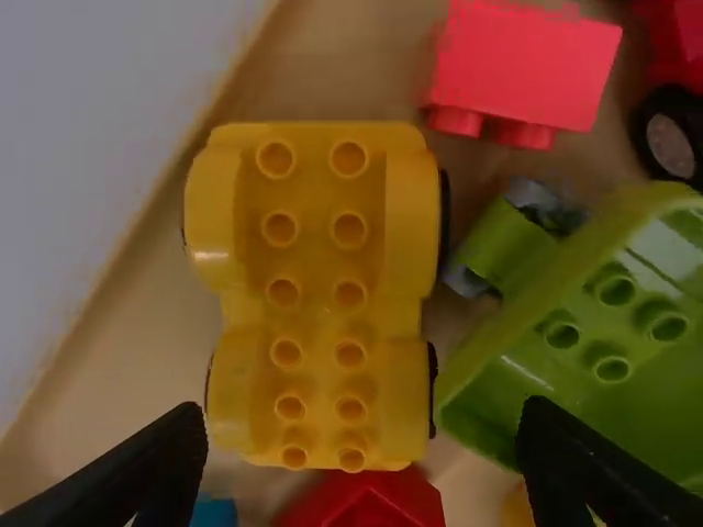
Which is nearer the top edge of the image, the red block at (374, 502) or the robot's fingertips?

the robot's fingertips

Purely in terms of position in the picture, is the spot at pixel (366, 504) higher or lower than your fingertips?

lower

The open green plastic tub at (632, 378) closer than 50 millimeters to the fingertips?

no

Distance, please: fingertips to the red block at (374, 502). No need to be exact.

5 centimeters

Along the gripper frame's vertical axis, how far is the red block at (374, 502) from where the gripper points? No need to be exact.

down by 5 centimeters

